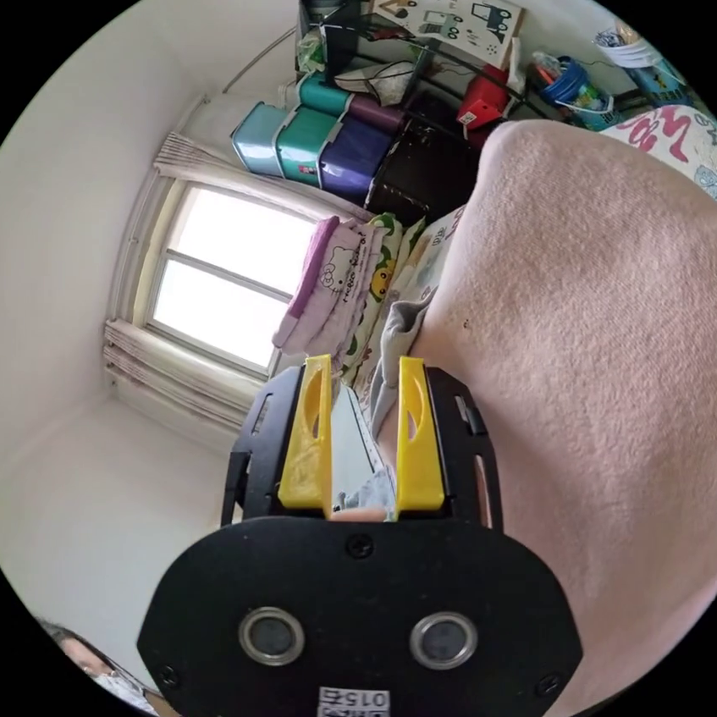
Operator: how far point [376, 195] from point [318, 211]
(Unit: meters) Leave out the unit.
Robot: 0.53
Operator: Depth to point [235, 405], please. (Unit: meters) Leave out the unit.
Robot: 2.17
Operator: Tell me the distance from the viewpoint to point [318, 211]. (Unit: meters) Leave out the unit.
Robot: 1.69
